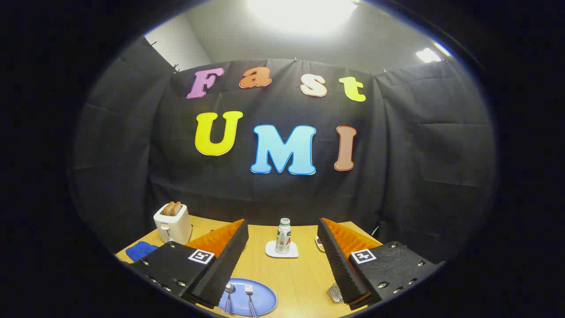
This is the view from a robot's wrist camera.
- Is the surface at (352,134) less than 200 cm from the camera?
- Yes.
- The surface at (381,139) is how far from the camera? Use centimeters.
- 73.3 cm.
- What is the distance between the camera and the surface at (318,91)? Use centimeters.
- 73.4 cm.
